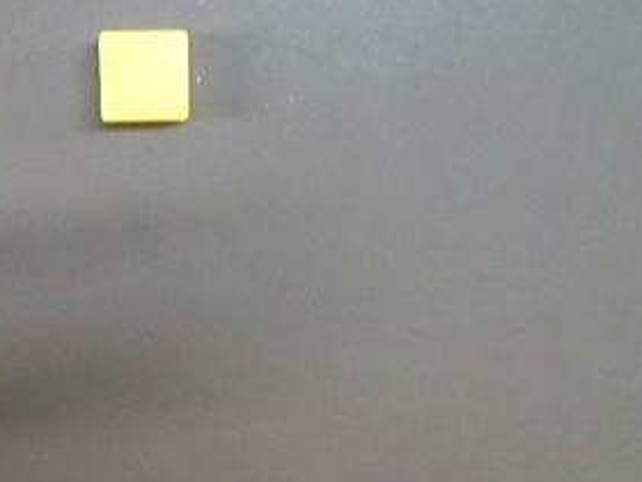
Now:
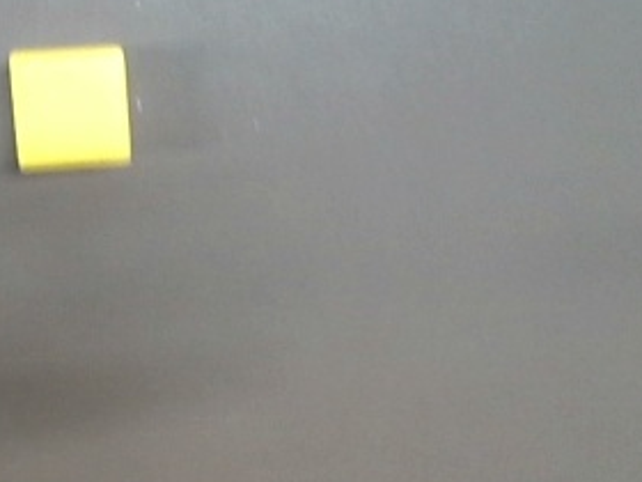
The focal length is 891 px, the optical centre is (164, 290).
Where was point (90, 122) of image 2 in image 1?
[158, 90]
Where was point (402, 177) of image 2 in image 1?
[411, 149]
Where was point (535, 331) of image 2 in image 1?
[520, 285]
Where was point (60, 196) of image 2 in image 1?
[132, 150]
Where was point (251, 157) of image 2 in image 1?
[287, 126]
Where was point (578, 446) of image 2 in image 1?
[555, 388]
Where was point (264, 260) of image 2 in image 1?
[294, 212]
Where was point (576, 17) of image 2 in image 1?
[562, 23]
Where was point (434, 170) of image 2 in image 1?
[438, 145]
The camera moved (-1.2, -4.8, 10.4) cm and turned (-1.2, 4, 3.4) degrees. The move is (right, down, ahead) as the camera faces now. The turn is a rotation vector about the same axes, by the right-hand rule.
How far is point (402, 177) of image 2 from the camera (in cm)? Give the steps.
Match in image 1: (411, 149)
Lens distortion: small
Without the rotation = (411, 149) rotated by (1.2, -4, -3.4) degrees = (337, 120)
Shift in x = 337 − 402 = -65 px
Pixels from centre = 337 − 164 = 173 px
Depth = (focal length × move right − pixels from centre × move ahead) / shift = (891 × (-1.2) − 173 × 10.4) / (-65) = (-1069.2 − 1799.2) / (-65) = -2868.4 / (-65) = 44.1 cm
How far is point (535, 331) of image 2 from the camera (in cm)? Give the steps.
Match in image 1: (520, 285)
Lens distortion: small
Without the rotation = (520, 285) rotated by (1.2, -4, -3.4) degrees = (448, 248)
Shift in x = 448 − 535 = -87 px
Pixels from centre = 448 − 164 = 284 px
Depth = (focal length × move right − pixels from centre × move ahead) / shift = (891 × (-1.2) − 284 × 10.4) / (-87) = (-1069.2 − 2953.6) / (-87) = -4022.8 / (-87) = 46.2 cm
